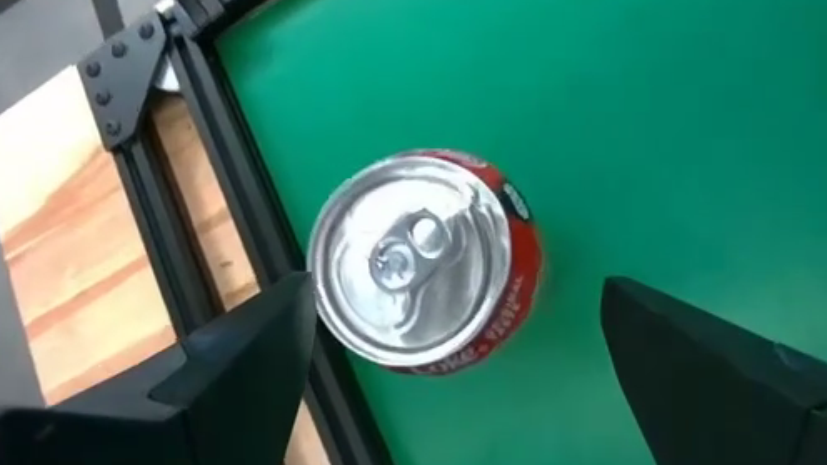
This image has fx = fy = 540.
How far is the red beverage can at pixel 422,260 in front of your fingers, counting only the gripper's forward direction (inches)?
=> 1.0 in
